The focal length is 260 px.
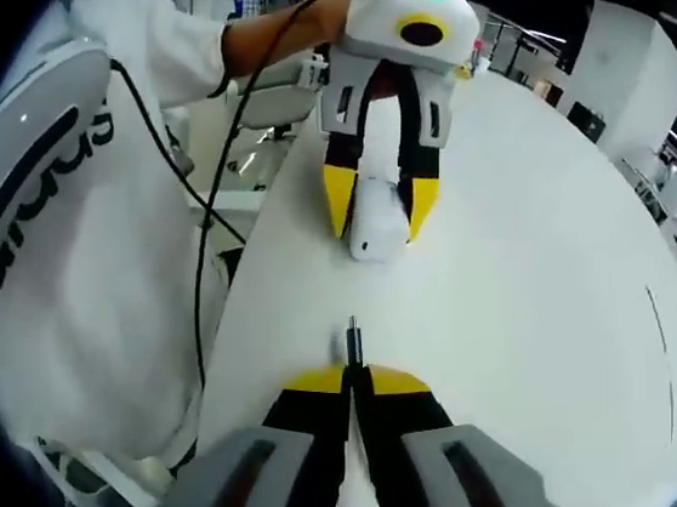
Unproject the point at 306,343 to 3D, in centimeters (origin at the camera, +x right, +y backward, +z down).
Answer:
(-1.9, -14.1, 5.2)

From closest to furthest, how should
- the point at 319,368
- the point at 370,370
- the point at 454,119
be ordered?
the point at 370,370 < the point at 319,368 < the point at 454,119

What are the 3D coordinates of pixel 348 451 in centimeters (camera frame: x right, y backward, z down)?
(0.3, -10.4, 10.4)

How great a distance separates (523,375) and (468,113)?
487 millimetres

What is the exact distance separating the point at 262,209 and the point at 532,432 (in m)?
0.27

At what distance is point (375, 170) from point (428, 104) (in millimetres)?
103

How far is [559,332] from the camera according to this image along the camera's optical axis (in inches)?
5.73

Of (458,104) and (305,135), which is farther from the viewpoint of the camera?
(458,104)

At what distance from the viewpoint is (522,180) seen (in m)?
0.28

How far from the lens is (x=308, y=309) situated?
154 millimetres

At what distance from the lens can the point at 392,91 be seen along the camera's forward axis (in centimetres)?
17.0

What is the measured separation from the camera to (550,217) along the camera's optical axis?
0.23 m

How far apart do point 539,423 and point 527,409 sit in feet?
0.06

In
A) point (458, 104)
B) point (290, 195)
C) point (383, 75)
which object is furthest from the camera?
point (458, 104)

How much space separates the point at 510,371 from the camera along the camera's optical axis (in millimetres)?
130

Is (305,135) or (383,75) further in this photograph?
(305,135)

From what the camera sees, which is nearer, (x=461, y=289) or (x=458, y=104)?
(x=461, y=289)

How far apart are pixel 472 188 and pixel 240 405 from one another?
0.934 ft

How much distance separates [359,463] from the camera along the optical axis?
10.0 centimetres

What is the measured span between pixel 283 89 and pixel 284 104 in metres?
0.29

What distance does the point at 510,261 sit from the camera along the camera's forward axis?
18.8 cm

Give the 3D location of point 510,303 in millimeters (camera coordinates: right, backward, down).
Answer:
(131, -162, 39)

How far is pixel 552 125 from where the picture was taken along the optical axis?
57.5 cm
